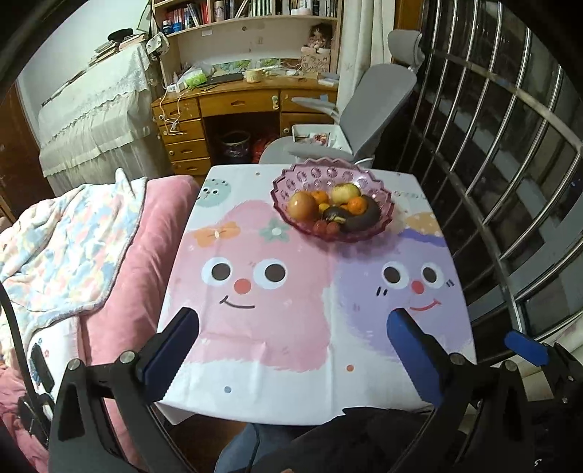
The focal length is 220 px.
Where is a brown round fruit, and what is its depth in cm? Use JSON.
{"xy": [302, 206], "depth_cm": 43.3}
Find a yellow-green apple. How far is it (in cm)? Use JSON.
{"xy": [345, 192], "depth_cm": 48.4}
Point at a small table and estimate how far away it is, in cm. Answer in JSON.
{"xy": [276, 327], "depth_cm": 38.1}
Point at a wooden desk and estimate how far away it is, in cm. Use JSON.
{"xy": [233, 106], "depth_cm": 110.6}
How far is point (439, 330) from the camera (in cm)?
36.1
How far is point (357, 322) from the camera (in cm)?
38.3
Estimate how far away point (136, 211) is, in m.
0.716
